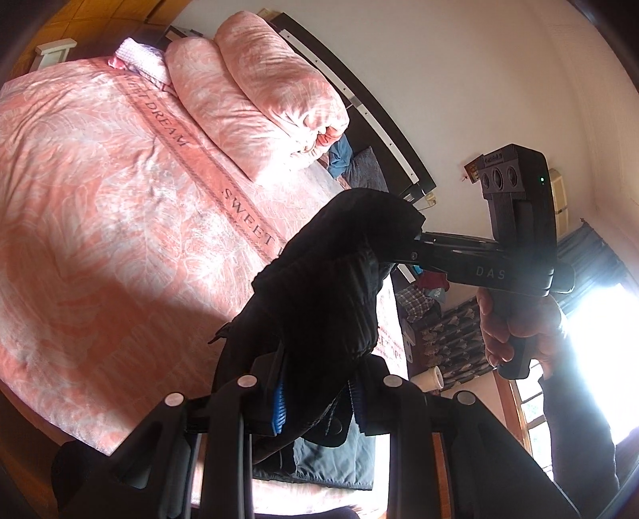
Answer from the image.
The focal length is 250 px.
Ranking point (394, 249) and point (403, 286) by depth, the farther comes out as point (403, 286).
From the lens, point (433, 155) is about 175 cm away.
Depth-wise, of point (407, 279) and point (168, 385), the nearer is point (168, 385).
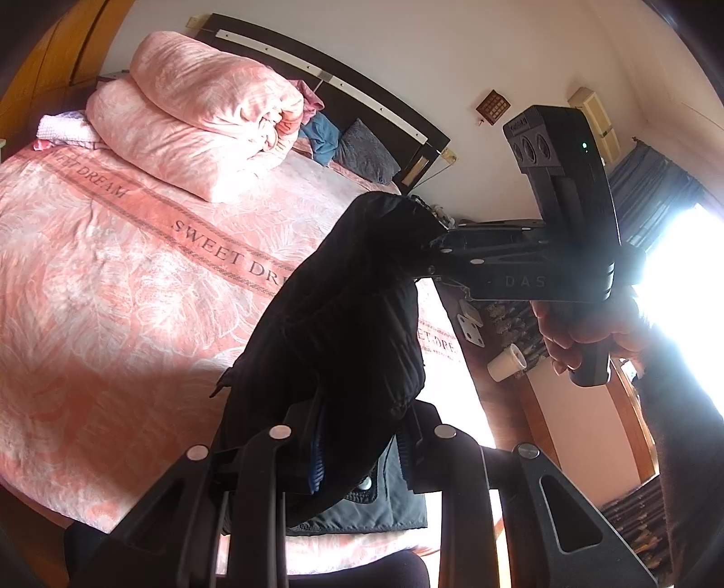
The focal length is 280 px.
Ranking point (344, 479) and point (212, 285) by depth, the farther comes out as point (212, 285).
From the lens, point (495, 351) is about 234 cm away.
Depth-wise, of point (194, 163) and point (513, 393), the nearer is point (194, 163).
